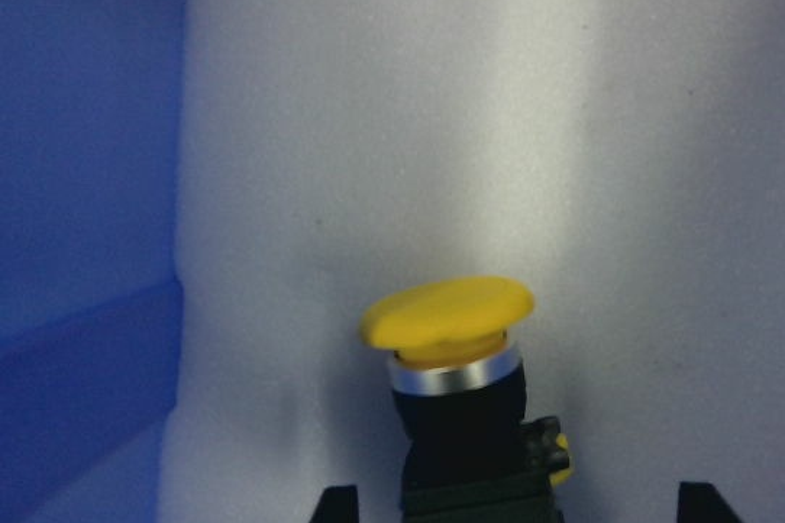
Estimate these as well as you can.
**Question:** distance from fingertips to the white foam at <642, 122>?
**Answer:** 99 millimetres.

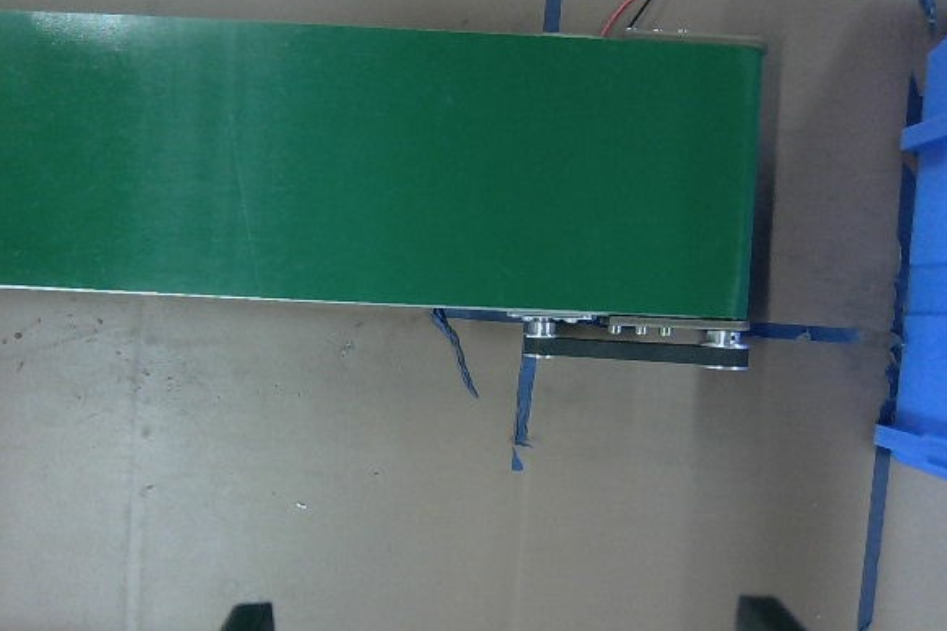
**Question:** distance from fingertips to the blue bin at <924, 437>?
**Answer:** 393 millimetres.

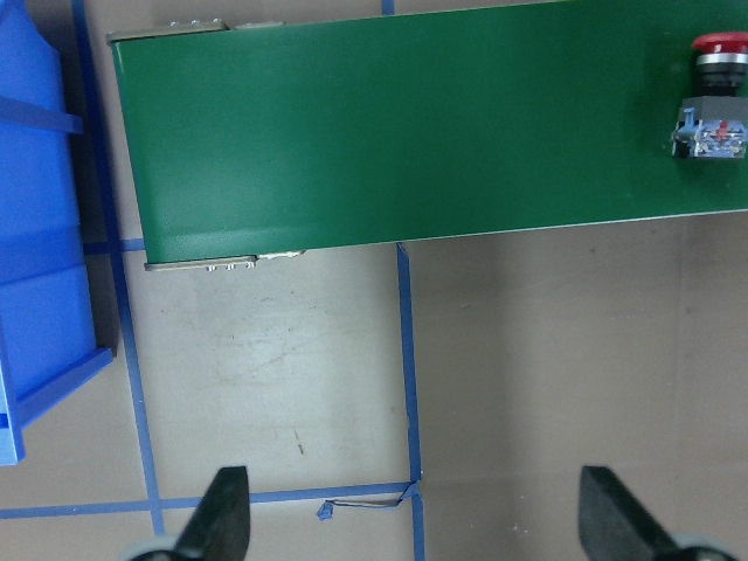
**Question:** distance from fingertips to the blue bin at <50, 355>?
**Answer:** 342 millimetres.

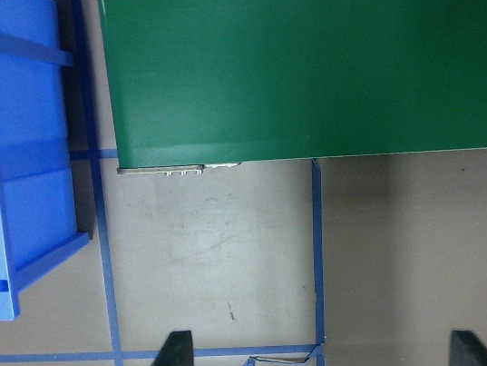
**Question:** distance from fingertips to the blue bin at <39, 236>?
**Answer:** 339 millimetres.

